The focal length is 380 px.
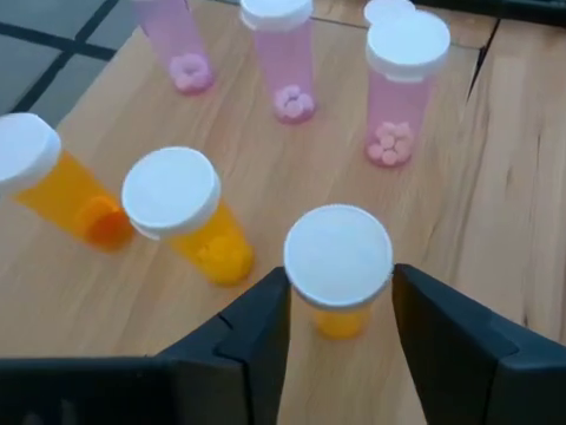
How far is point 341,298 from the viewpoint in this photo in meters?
0.087

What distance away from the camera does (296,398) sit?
0.134 meters

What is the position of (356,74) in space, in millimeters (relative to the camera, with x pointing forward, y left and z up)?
(197, -39, 71)

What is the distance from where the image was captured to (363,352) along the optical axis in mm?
137

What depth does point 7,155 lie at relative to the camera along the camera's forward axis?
0.393 feet

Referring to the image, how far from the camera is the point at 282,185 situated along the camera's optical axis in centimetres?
17.3

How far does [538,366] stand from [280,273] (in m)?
0.061

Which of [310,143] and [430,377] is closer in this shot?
[430,377]

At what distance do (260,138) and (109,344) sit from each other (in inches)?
4.31

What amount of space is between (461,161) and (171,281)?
0.277 m

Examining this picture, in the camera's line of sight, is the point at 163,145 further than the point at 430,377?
Yes

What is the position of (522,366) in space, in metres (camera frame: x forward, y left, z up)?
(0.051, -0.034, -0.022)

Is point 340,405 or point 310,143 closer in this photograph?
point 340,405

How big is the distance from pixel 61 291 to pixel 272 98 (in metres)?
0.125

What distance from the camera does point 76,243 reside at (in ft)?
0.570

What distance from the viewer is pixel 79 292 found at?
16.3cm

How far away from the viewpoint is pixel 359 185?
16.8cm

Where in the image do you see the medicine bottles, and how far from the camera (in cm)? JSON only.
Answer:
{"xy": [402, 89], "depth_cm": 12.6}
